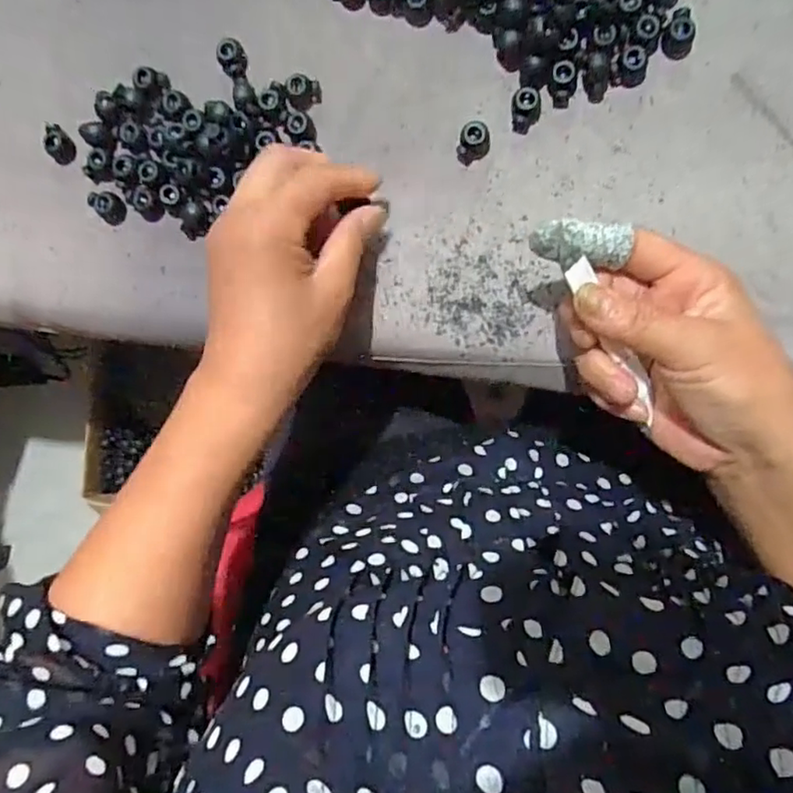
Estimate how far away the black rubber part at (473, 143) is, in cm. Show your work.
Edge pixels: (469, 121), (469, 165)
True size ≈ 2.4 cm
Size in the image = 165 − 121 = 44 px
Focal length ≈ 620 px
Depth = focal length × true size ÷ size in the image = 620 × 2.4 ÷ 44 = 33.8 cm
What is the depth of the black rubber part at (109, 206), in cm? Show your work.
Edge pixels: (91, 192), (122, 222)
True size ≈ 2.5 cm
Size in the image = √((122 − 91)² + (222 − 192)²) = 43 px
Depth = focal length × true size ÷ size in the image = 620 × 2.5 ÷ 43 = 36.0 cm
